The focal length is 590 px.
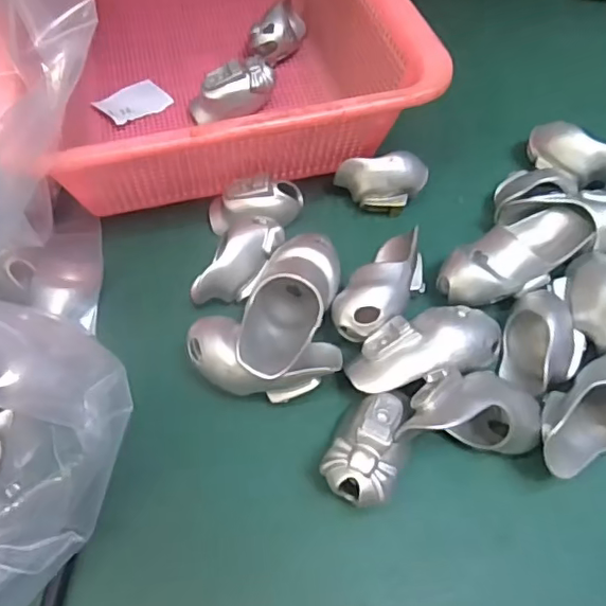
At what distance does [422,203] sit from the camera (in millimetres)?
394

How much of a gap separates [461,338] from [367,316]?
0.048 meters

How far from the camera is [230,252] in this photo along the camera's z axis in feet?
1.082

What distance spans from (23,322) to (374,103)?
211 millimetres

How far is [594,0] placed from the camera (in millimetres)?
495

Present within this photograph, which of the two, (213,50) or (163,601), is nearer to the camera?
(163,601)

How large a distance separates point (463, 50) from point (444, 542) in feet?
1.207

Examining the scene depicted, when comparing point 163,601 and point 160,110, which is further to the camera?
point 160,110

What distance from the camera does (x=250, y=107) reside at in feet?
1.348

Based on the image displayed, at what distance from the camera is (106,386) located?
24.7cm

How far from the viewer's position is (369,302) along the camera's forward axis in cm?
31.4

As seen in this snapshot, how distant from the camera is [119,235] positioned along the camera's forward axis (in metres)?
0.366

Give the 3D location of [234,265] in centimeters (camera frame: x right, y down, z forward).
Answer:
(-3.9, -2.2, 33.1)

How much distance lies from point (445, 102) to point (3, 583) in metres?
0.410

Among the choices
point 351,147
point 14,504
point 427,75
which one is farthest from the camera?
point 351,147

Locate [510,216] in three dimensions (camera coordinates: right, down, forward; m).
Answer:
(0.123, -0.053, 0.359)

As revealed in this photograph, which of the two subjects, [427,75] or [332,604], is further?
[427,75]

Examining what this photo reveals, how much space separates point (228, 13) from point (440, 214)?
262mm

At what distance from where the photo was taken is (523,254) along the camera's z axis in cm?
32.6

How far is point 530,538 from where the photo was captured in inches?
11.58

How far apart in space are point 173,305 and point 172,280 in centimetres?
1.9

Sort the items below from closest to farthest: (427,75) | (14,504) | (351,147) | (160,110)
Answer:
(14,504) → (427,75) → (351,147) → (160,110)

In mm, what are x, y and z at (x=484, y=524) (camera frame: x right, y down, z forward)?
(85, 104, 295)
